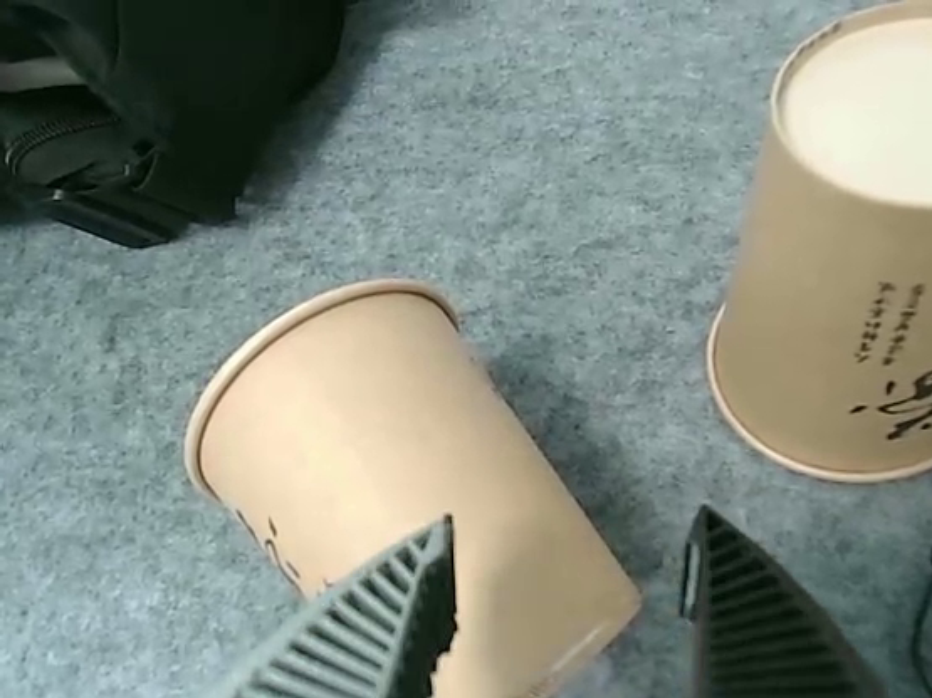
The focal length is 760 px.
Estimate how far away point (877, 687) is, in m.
0.086
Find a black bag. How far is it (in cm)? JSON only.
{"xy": [143, 104], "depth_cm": 23.8}
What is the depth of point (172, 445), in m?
0.249
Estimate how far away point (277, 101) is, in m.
0.294
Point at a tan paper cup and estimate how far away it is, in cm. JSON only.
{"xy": [353, 427], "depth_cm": 15.7}
